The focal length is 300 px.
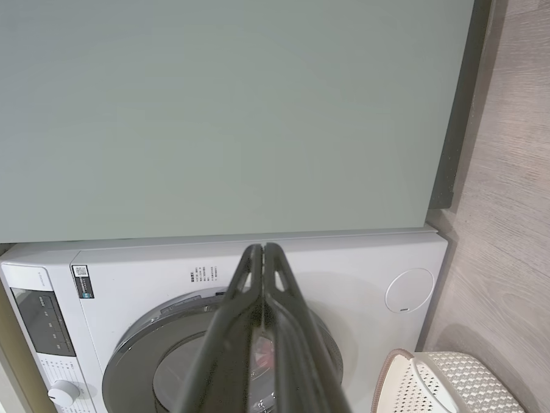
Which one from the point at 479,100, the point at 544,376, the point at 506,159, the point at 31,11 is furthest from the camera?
the point at 479,100

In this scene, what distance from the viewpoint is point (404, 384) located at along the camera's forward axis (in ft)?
2.105

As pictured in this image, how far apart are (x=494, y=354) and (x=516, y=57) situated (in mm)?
528

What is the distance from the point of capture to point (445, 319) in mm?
666

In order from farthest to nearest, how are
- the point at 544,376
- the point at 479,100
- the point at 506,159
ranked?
the point at 479,100, the point at 506,159, the point at 544,376

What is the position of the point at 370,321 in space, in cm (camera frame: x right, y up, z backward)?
(21.3, -25.7, -65.1)

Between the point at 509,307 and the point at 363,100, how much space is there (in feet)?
1.453

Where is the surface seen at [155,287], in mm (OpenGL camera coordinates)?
(-218, -147, -525)

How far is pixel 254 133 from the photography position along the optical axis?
0.490m

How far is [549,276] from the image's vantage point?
454 millimetres

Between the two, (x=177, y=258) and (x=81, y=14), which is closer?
(x=81, y=14)

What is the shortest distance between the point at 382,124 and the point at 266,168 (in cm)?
21.2

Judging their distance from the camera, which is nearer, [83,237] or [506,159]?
[83,237]

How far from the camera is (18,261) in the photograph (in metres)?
0.482

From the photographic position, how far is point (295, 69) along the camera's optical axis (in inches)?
18.66

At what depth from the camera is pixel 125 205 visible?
48.3 cm

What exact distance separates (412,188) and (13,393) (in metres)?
0.874

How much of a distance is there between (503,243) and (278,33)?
520 mm

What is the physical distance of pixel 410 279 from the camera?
63.3 cm

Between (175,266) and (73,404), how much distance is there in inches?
16.95

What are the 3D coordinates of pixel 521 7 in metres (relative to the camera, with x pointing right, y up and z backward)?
(0.408, 0.330, -0.508)

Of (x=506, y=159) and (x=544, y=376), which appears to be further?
(x=506, y=159)

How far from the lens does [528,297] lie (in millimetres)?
484
